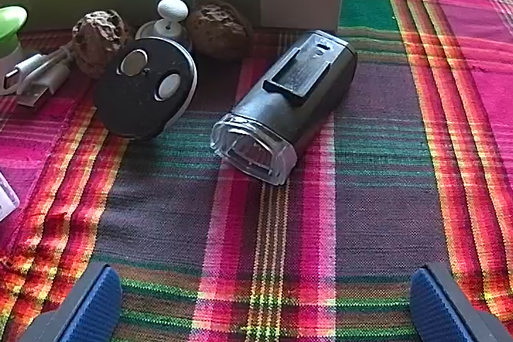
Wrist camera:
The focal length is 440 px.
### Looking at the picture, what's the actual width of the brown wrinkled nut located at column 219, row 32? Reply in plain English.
The physical width of the brown wrinkled nut located at column 219, row 32 comes out to 2.7 cm.

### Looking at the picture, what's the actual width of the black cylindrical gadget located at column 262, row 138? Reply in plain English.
The physical width of the black cylindrical gadget located at column 262, row 138 comes out to 2.6 cm.

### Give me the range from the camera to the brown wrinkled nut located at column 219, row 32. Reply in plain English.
Relative to the camera, the brown wrinkled nut located at column 219, row 32 sits at a depth of 17.2 cm.

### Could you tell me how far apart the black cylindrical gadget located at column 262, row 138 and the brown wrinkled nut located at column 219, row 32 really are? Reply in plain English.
The black cylindrical gadget located at column 262, row 138 and the brown wrinkled nut located at column 219, row 32 are 6.2 cm apart.

